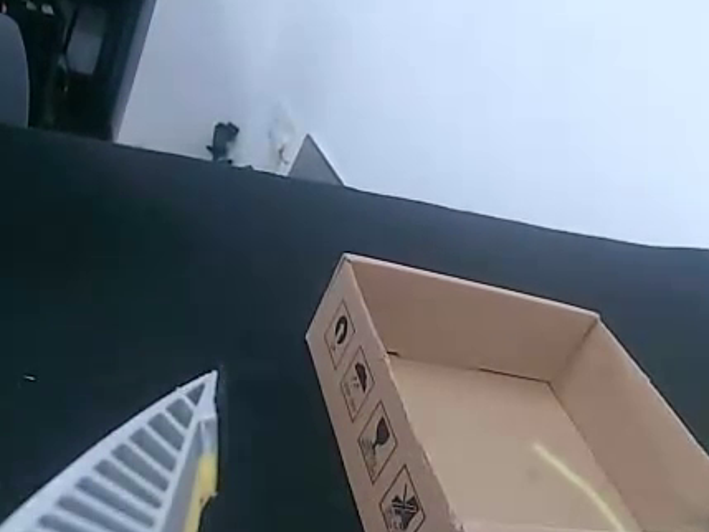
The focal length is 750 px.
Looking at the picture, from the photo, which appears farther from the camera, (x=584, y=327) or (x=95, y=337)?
(x=584, y=327)

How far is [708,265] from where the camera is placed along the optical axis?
77.4cm

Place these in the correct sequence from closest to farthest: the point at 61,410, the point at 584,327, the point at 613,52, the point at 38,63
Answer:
the point at 61,410 → the point at 584,327 → the point at 613,52 → the point at 38,63

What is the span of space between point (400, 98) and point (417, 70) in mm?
59

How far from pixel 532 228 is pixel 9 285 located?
452 mm

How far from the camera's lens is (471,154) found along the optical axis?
3.783 ft

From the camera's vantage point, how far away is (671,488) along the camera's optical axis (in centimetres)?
36.0

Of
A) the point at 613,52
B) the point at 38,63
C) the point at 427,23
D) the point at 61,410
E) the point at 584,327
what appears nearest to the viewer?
the point at 61,410

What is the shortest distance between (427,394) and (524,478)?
6.2 centimetres

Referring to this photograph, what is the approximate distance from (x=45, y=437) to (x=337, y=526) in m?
0.117

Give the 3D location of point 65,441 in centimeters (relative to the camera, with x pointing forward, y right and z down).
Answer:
(27.5, -10.8, 6.6)

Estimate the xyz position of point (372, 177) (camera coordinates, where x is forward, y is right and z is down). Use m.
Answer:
(1.370, 0.033, -0.161)

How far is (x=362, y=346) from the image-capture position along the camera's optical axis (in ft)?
1.110

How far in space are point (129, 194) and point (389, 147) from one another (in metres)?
0.940

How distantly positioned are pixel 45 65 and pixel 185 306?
5.100ft

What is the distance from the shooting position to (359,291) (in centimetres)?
35.5

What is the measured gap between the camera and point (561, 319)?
0.422 metres

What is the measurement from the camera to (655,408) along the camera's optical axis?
0.380 metres

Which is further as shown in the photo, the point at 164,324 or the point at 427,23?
the point at 427,23

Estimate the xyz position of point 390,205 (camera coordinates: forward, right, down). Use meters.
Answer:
(0.577, 0.028, -0.046)

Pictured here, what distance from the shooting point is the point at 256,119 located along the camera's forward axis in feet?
6.048

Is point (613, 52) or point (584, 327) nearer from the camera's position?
point (584, 327)

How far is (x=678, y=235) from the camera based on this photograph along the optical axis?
2.786 ft
